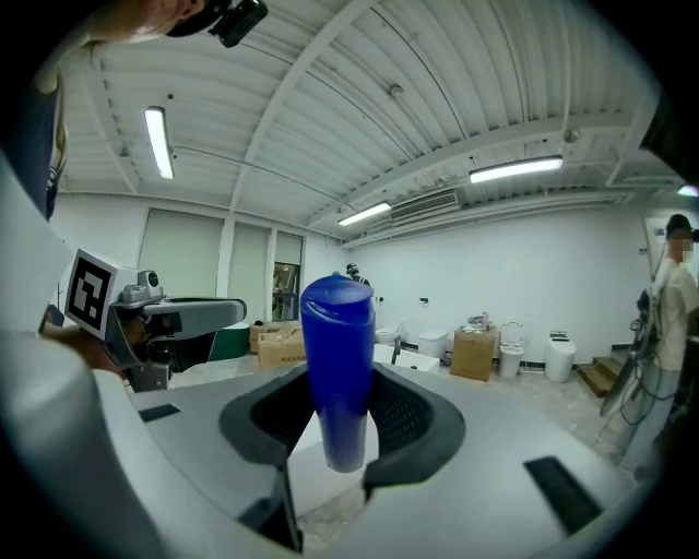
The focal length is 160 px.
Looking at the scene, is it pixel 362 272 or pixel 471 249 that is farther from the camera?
pixel 362 272

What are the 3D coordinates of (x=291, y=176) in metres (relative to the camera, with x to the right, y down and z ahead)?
(-0.817, -1.599, 2.168)

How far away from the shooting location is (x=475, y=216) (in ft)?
7.273

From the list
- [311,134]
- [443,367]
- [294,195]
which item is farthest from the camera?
[294,195]

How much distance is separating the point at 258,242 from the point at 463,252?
4196mm

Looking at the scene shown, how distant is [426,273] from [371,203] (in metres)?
1.799

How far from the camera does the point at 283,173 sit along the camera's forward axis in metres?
2.082

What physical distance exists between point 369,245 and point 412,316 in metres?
2.186

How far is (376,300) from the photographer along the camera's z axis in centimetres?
411.2

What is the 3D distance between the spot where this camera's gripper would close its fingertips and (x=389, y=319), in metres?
3.596

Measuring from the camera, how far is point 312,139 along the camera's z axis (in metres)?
1.510

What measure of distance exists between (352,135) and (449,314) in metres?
3.245

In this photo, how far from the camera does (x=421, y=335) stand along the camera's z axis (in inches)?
101.28

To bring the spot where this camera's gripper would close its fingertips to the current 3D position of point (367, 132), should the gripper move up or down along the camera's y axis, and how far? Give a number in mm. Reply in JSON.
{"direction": "up", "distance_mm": 1683}

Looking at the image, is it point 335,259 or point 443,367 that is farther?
point 335,259

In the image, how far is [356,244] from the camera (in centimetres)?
422.7

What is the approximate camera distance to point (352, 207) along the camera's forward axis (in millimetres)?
2741

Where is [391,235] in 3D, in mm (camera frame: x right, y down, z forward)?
(1032, -1043, 3512)

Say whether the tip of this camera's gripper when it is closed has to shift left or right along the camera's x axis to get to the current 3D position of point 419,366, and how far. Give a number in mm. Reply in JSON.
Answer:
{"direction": "right", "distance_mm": 645}

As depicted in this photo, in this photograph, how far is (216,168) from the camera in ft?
5.677

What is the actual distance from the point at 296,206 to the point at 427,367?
11.184 ft

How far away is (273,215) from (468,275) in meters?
4.025

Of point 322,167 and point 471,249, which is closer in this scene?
point 322,167

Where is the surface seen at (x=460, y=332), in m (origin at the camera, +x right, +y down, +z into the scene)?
(1.632, 0.716, 2.001)

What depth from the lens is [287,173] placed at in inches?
82.32

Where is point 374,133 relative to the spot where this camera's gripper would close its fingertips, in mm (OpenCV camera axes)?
(323, -1681, 1320)

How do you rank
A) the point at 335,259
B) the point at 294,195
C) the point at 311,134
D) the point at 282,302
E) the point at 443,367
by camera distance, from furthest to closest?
the point at 335,259 > the point at 282,302 > the point at 294,195 > the point at 443,367 > the point at 311,134
